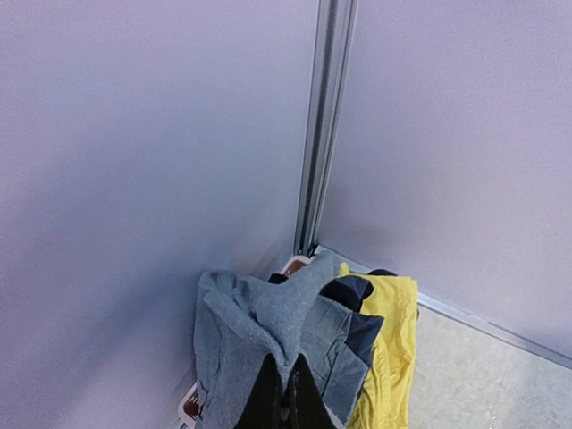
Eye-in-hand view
### how far away is pixel (x=260, y=261) from the camera in this shot
Answer in metres.
Its depth is about 0.433m.

### Along the viewing direction, how far away is pixel (x=494, y=387) in metres?
0.385m.

### quick q: pixel (x=99, y=70) farther from cam than pixel (x=239, y=105)?
No

### Depth comparison between pixel (x=90, y=399) and pixel (x=520, y=354): which is farther?
Pixel (x=520, y=354) is further.

### the depth at pixel (x=277, y=106) in metres?
Around 0.276m.

